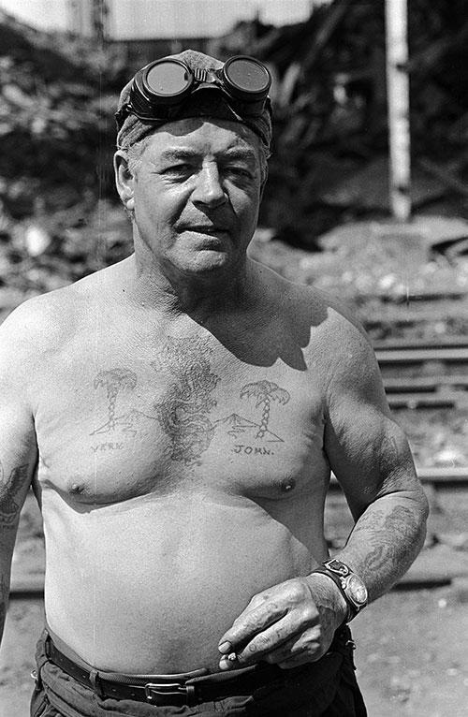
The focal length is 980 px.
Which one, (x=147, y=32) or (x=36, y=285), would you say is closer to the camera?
(x=36, y=285)

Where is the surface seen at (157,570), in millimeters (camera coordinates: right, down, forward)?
(-178, 494, 2273)

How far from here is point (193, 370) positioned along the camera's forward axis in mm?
2369

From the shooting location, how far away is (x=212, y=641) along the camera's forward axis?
7.45ft

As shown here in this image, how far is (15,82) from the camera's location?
17062 mm

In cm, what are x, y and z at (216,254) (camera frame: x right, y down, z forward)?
(-4, -24, 220)

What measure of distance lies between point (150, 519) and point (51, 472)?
0.87ft

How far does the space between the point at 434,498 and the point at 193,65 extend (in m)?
4.20

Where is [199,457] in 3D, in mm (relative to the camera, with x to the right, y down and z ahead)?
(-81, 234, 2312)

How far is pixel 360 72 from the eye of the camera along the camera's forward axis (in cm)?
1756

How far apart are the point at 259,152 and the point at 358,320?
511 mm

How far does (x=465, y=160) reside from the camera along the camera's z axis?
1599 centimetres

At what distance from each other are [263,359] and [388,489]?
1.55ft

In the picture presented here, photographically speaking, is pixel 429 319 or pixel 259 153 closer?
pixel 259 153

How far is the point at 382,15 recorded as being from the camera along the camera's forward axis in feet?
58.5

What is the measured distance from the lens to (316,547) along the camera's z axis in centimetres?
241

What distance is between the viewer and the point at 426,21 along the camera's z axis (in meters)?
17.1

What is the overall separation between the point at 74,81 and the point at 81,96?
20.7 inches

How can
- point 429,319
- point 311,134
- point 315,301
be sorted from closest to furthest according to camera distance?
point 315,301, point 429,319, point 311,134

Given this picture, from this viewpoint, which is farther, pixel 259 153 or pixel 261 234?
pixel 261 234

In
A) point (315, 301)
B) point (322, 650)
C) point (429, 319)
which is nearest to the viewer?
point (322, 650)

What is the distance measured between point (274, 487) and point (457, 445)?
4958 mm

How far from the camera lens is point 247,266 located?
2480 mm
